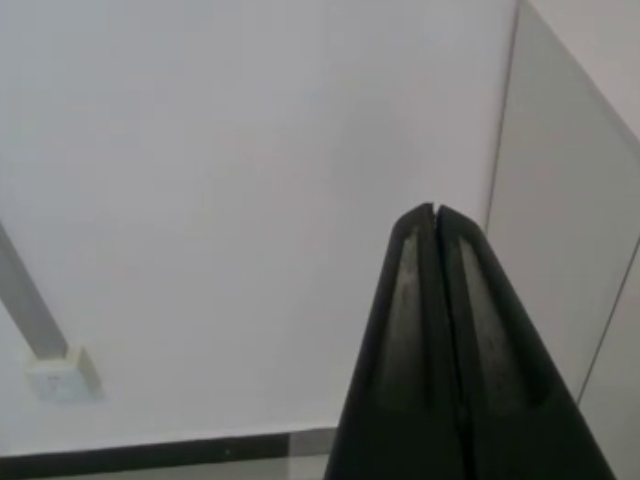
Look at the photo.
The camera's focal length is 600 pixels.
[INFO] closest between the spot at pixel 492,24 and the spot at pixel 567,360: spot at pixel 567,360
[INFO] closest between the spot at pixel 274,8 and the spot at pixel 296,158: spot at pixel 274,8
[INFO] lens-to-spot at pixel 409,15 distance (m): 0.522
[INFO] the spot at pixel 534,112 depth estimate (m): 0.481
